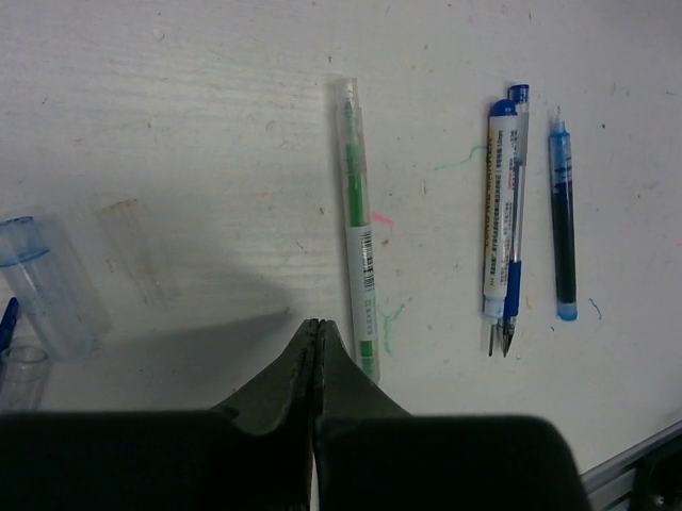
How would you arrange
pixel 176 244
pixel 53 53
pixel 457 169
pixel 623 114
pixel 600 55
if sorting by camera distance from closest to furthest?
pixel 53 53
pixel 176 244
pixel 457 169
pixel 600 55
pixel 623 114

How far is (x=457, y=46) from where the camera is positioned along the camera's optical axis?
0.173 meters

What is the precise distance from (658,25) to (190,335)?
301mm

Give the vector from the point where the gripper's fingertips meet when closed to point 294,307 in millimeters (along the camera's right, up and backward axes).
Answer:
(-12, 6, -12)

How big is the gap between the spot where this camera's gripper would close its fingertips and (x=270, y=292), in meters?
0.024

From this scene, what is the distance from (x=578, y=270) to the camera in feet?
0.819

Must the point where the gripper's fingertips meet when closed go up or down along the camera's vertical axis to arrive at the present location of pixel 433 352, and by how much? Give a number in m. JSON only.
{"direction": "down", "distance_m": 0.022}

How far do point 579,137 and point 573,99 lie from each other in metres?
0.021

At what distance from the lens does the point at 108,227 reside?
123 millimetres

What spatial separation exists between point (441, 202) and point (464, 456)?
16.3 cm

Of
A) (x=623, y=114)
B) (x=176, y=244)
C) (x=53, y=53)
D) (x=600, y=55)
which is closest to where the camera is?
(x=53, y=53)

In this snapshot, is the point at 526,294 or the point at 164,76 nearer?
the point at 164,76

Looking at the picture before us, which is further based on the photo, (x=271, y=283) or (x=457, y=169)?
(x=457, y=169)

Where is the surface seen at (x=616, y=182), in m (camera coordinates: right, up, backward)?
(0.164, 0.047, -0.251)

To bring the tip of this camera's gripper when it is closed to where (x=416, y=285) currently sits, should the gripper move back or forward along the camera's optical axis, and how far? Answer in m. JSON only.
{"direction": "forward", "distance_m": 0.040}

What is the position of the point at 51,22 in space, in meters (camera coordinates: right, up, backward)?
(-0.077, 0.062, -0.107)

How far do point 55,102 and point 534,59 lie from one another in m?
0.196

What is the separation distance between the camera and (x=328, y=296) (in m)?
0.166

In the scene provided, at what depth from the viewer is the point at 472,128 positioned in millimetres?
186

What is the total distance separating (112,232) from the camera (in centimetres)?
12.4

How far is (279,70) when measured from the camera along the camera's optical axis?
139 mm

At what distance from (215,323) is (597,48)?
234 millimetres

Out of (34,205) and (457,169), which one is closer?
(34,205)

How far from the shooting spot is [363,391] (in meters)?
0.085

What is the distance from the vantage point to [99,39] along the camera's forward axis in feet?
0.371

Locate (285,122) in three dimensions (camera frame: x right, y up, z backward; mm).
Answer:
(-22, 47, -143)

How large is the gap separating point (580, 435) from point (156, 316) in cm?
30.0
